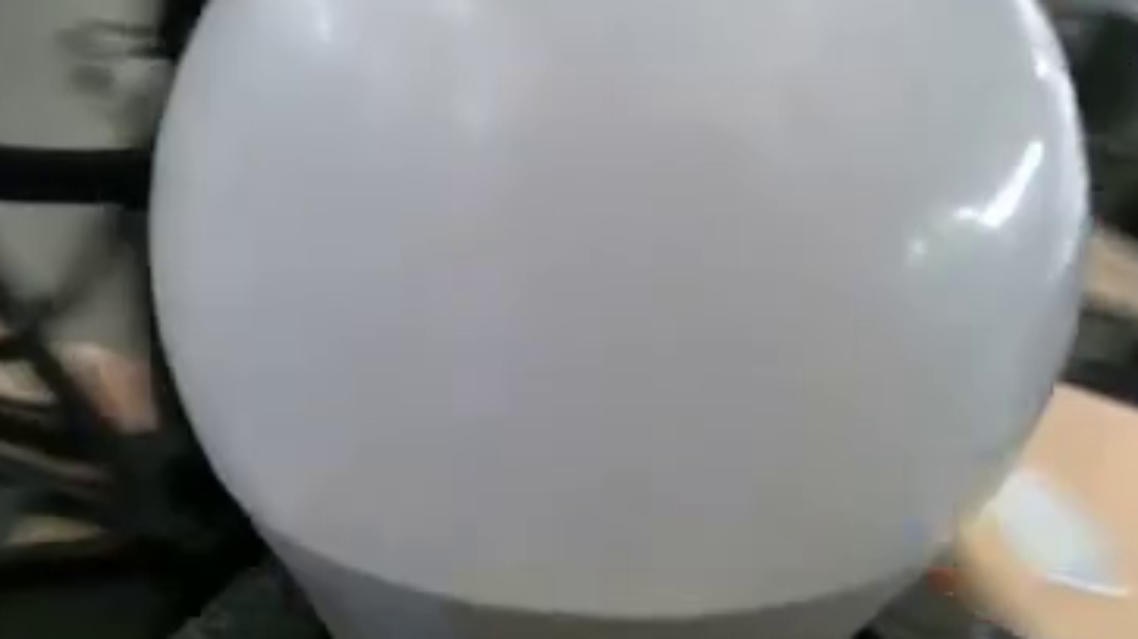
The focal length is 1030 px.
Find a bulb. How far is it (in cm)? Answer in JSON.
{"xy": [622, 173], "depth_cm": 5.3}
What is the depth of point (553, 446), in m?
0.055
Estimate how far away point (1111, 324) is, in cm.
195.1
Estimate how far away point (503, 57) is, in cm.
5.4
